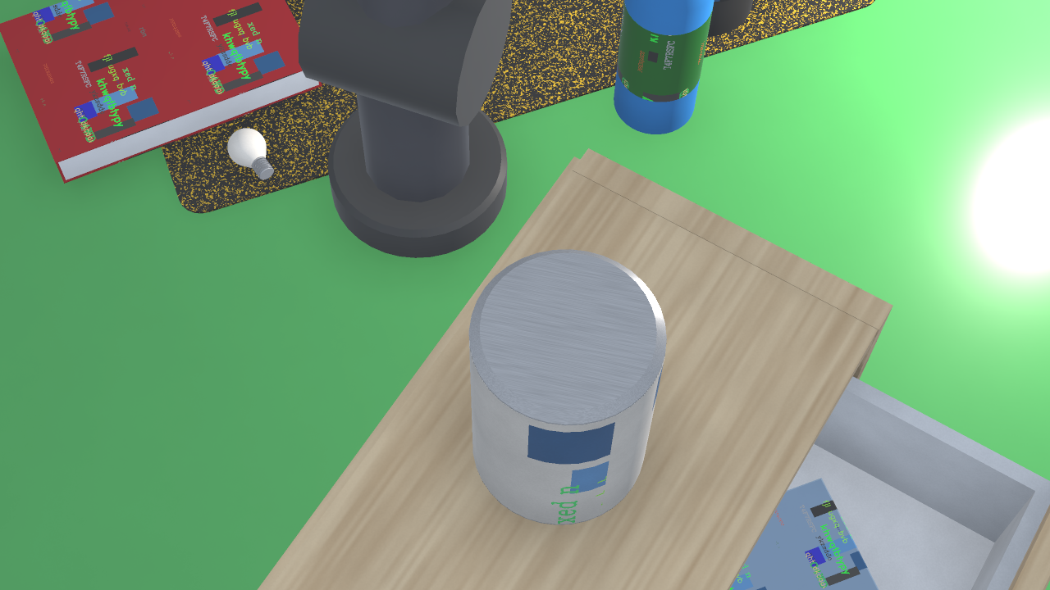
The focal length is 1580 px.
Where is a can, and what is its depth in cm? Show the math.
Location: (563, 383)
Opposite edges: (471, 387), (658, 387)
Span in pixels = 658 − 471 = 187 px
Physical span ≈ 7.0 cm
Depth = focal length × physical span ÷ span in pixels = 1580 × 7.0 ÷ 187 = 59.1 cm
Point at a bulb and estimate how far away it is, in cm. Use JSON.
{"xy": [250, 152], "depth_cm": 111.3}
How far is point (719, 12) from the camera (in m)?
1.17
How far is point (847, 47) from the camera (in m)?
1.20
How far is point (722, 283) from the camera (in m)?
0.72
